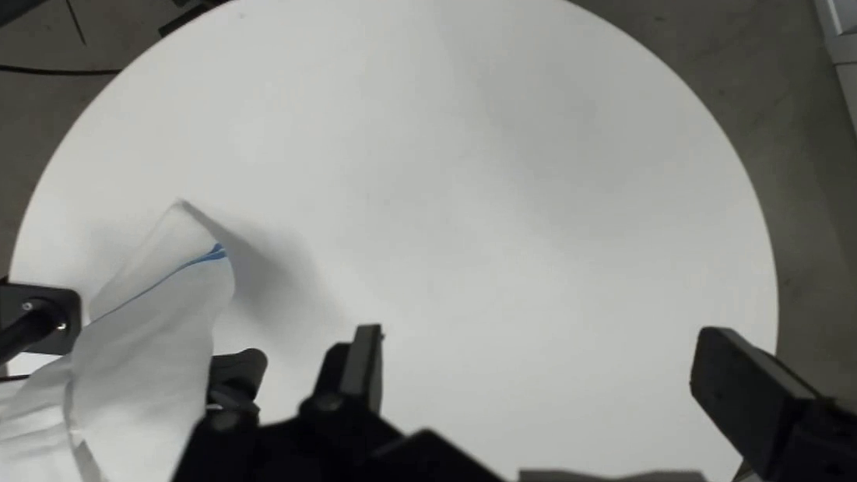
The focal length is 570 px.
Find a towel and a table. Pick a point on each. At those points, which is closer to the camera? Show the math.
Towel: pixel (147, 374), depth ≈ 41.5 cm
Table: pixel (473, 170), depth ≈ 61.8 cm
Comparison: 41.5 < 61.8
Closer to the camera: towel
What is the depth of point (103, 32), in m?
1.22
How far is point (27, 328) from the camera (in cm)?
59.5
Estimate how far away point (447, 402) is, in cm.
70.1
